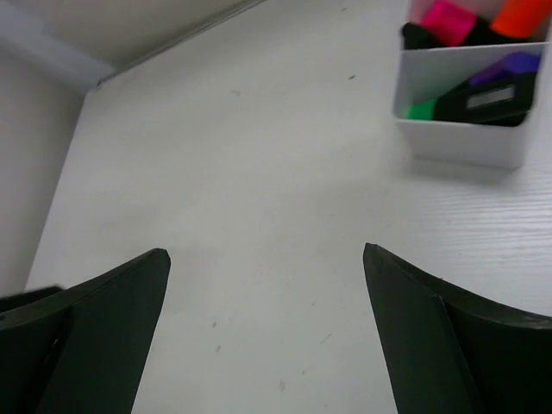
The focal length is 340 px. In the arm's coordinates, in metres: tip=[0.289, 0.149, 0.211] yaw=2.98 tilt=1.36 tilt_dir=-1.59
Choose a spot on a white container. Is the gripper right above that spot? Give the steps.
White container: at (429, 72)
Where the gripper would land: (392, 309)
Error right in the image: about 0.077 m
Error up in the image: about 0.162 m
Image right, in the arm's axes = (cos(yaw), sin(yaw)) = (cos(2.98), sin(2.98)) = (-0.987, 0.161)
Image up, in the arm's axes = (-sin(yaw), cos(yaw)) = (-0.161, -0.987)
Move = error right * image right + error up * image up = 0.077 * (-0.987, 0.161) + 0.162 * (-0.161, -0.987) = (-0.102, -0.147) m
New position = tip + move = (0.289, 0.149) + (-0.102, -0.147) = (0.187, 0.002) m
Length of the move = sqrt((-0.102)^2 + (-0.147)^2) = 0.179 m
Lined up (within 0.02 m)? 0.179 >= 0.02, so no
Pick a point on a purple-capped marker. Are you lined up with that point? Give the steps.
Purple-capped marker: at (520, 62)
Where the gripper would land: (392, 309)
Error right in the image: about 0.128 m
Error up in the image: about 0.127 m
Image right, in the arm's axes = (cos(yaw), sin(yaw)) = (cos(2.98), sin(2.98)) = (-0.987, 0.161)
Image up, in the arm's axes = (-sin(yaw), cos(yaw)) = (-0.161, -0.987)
Move = error right * image right + error up * image up = 0.128 * (-0.987, 0.161) + 0.127 * (-0.161, -0.987) = (-0.147, -0.105) m
New position = tip + move = (0.289, 0.149) + (-0.147, -0.105) = (0.142, 0.044) m
Length of the move = sqrt((-0.147)^2 + (-0.105)^2) = 0.181 m
Lined up (within 0.02 m)? 0.181 >= 0.02, so no
